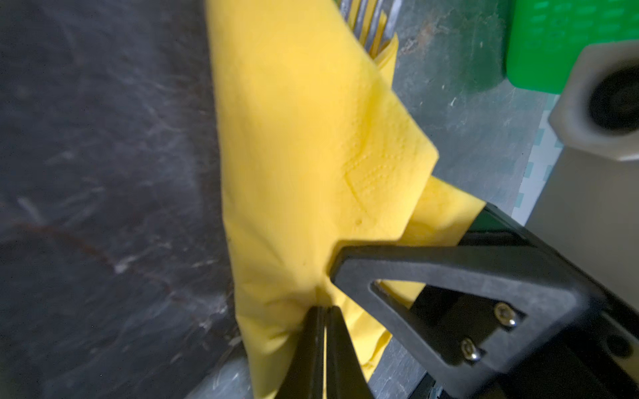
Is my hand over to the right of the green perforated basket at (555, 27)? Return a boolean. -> False
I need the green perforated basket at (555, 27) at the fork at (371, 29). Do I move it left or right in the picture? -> Left
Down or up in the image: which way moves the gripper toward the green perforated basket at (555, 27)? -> Up
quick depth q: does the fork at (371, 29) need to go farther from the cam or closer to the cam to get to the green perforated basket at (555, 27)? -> Farther
